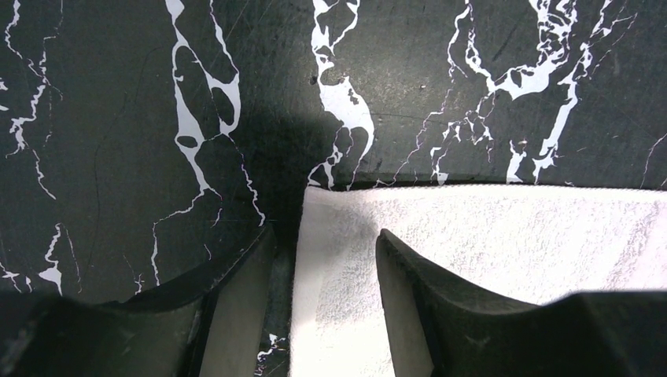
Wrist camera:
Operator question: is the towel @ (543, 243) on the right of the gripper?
yes

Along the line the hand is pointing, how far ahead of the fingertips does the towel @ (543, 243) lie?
That'd be 11 mm.

